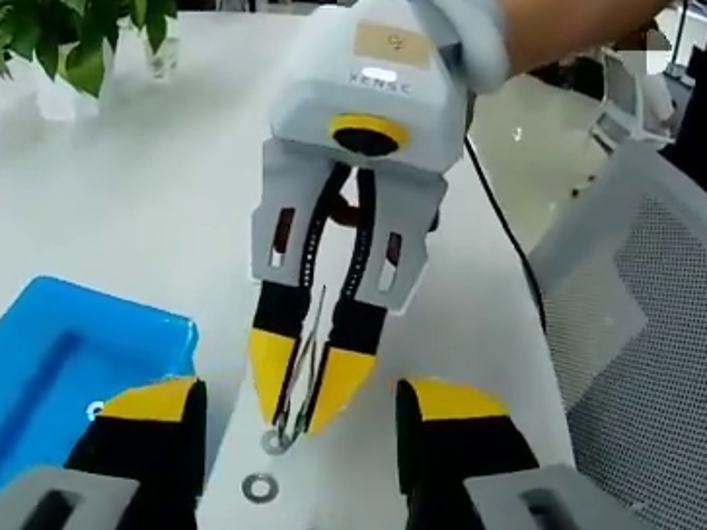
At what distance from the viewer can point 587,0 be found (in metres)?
0.192

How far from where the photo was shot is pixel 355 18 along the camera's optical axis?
11.7cm

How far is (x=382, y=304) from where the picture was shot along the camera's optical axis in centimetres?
18.1

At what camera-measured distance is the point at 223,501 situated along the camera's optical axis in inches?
7.48

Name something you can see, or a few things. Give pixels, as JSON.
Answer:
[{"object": "mesh office chair", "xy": [700, 332]}]

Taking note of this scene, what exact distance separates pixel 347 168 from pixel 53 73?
445 mm

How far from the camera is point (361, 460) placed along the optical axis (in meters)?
0.225

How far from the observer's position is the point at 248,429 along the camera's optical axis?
0.227 meters

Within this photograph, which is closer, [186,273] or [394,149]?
[394,149]

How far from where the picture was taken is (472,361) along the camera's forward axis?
0.291 meters

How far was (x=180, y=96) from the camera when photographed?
0.603 meters

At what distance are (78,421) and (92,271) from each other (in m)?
0.142

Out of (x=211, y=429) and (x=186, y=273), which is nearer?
(x=211, y=429)

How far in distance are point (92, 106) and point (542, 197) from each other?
7.790ft

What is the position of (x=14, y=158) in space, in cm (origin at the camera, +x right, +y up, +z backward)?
(-44.2, 12.2, -39.3)

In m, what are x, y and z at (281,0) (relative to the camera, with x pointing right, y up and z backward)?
(-1.011, 3.965, -5.241)

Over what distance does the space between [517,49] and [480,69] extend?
0.424ft

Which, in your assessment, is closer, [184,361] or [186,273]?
[184,361]
